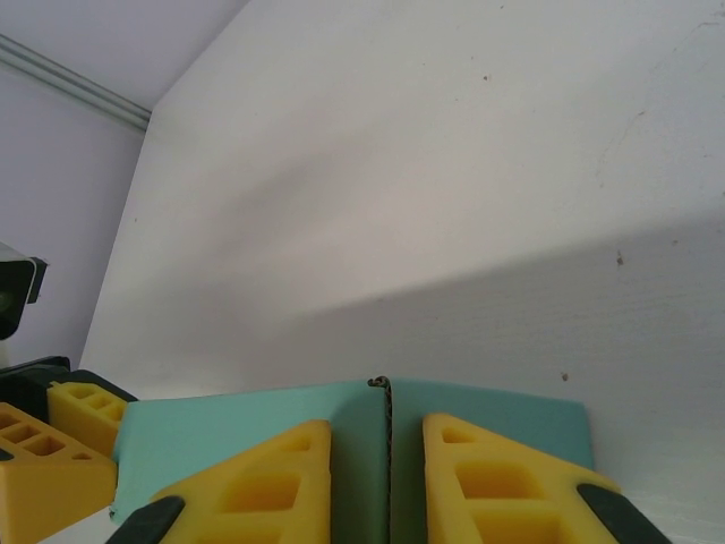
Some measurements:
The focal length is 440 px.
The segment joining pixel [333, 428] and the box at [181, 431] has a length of 7.1cm.
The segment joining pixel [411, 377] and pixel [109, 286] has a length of 59.1cm.
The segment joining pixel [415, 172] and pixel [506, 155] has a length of 5.7cm.
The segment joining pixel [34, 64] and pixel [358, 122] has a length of 65.2cm.
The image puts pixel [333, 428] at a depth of 9.2cm.
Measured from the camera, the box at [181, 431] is 13.8cm away.
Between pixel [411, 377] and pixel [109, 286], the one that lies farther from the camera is pixel [109, 286].
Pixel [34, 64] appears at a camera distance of 66.9cm.
